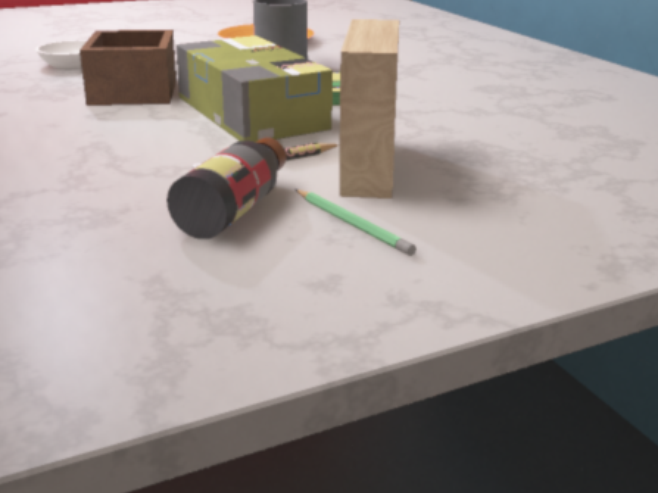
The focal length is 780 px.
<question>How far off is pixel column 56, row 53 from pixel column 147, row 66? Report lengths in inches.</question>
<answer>7.6</answer>
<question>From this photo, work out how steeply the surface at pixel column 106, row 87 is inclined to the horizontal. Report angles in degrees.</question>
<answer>90</answer>
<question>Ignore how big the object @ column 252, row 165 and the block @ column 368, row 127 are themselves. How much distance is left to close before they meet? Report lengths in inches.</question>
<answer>1.8</answer>
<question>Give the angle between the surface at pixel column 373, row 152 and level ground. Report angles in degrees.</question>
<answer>90</answer>
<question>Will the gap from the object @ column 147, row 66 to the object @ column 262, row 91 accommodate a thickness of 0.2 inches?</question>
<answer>Yes</answer>
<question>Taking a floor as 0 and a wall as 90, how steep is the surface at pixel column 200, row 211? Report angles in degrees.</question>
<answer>90</answer>
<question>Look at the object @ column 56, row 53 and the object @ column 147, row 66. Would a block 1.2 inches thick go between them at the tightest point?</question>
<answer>Yes</answer>
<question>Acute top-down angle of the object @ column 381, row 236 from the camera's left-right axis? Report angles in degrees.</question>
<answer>52</answer>
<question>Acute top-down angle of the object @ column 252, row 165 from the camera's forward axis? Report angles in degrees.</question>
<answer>22</answer>
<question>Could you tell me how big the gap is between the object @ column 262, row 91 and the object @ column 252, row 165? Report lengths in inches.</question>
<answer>3.4</answer>
